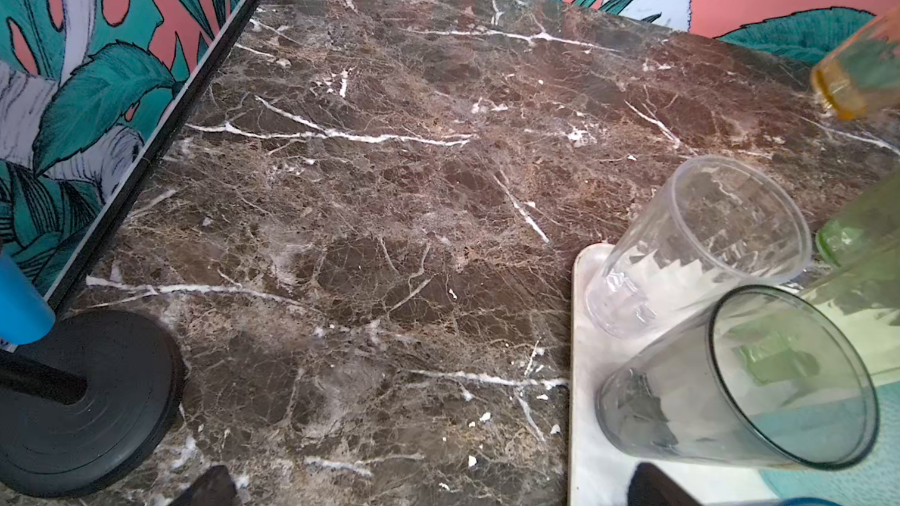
Along the gripper's pointing direction, the black round disc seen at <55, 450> lies ahead of the fingertips by 10.9 centimetres.
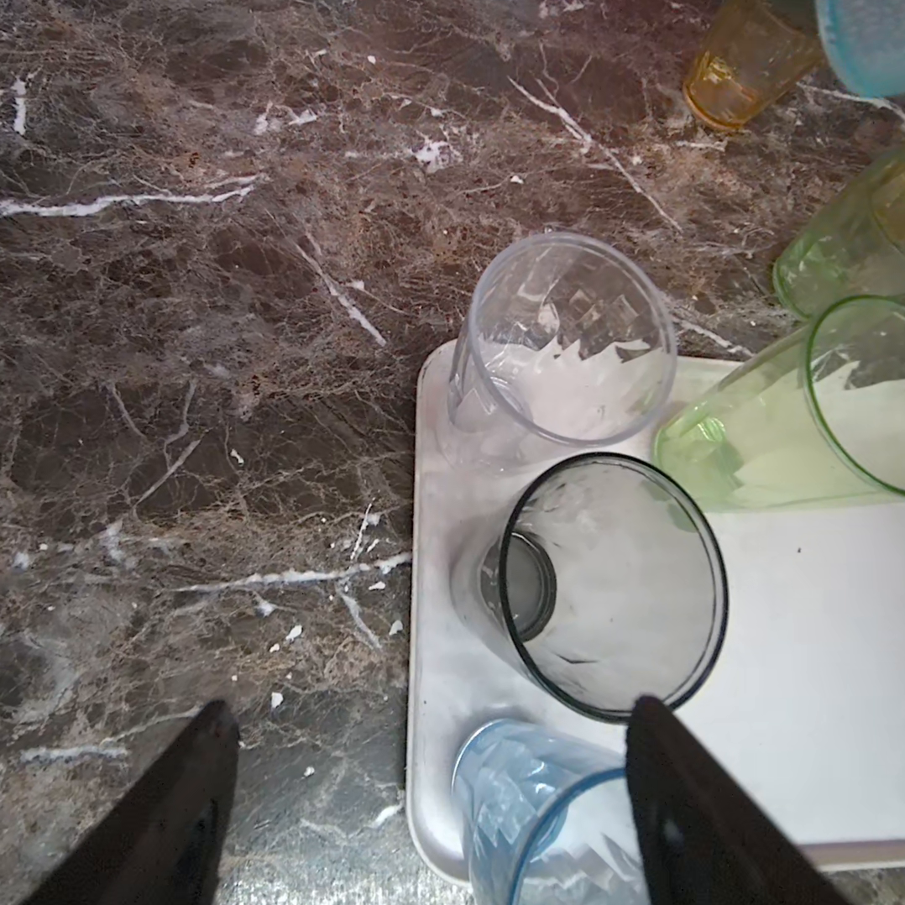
Along the gripper's pointing direction, the tray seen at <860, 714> lies ahead of the fingertips by 16.3 centimetres.
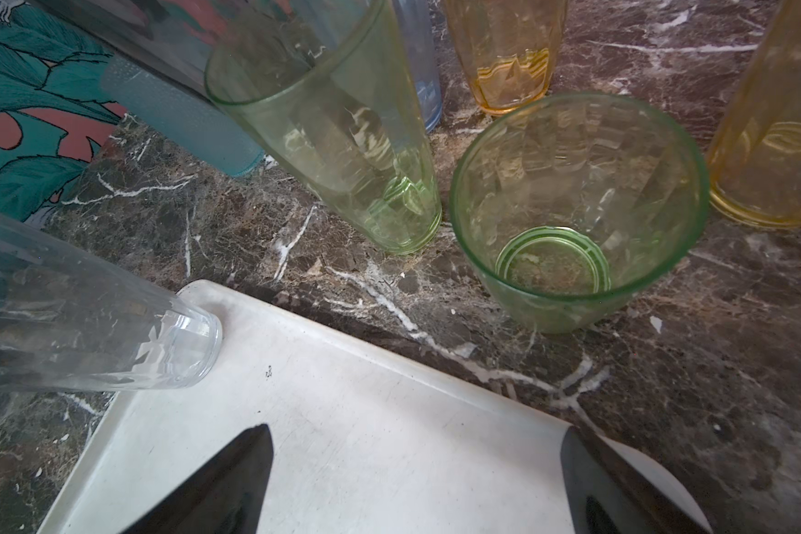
Along the gripper's pointing direction, the short green tumbler seen at <580, 188> lies ahead of the fingertips by 9.8 centimetres.
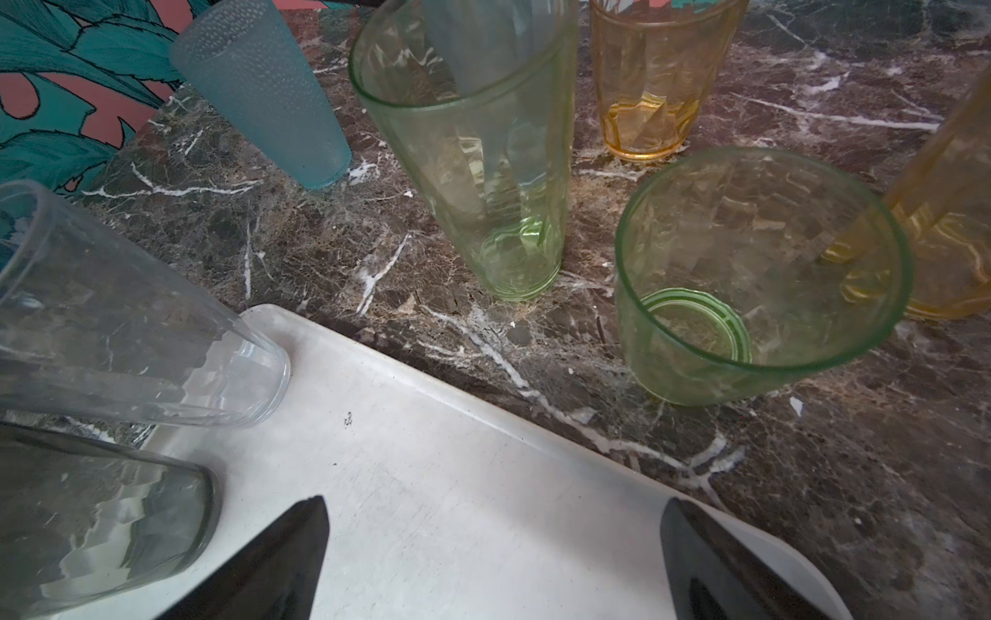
Along the gripper's pointing direction, the short green tumbler seen at <738, 308> lies ahead of the fingertips by 10.9 centimetres.
